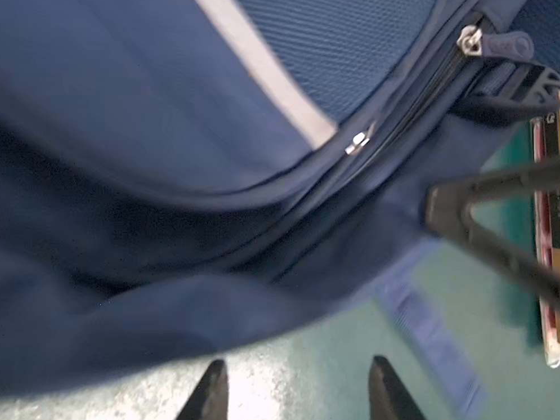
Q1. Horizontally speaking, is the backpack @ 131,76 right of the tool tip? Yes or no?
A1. No.

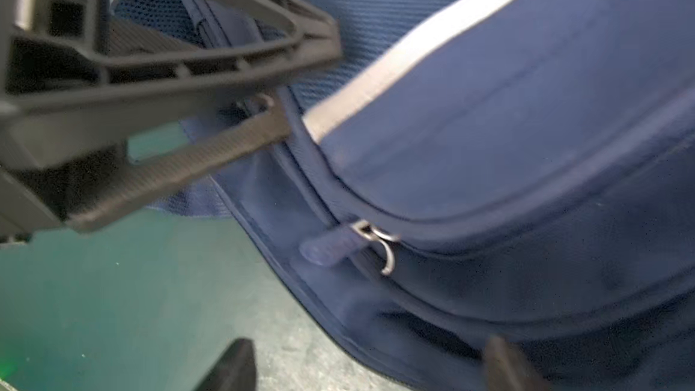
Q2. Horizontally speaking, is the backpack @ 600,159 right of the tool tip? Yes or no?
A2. Yes.

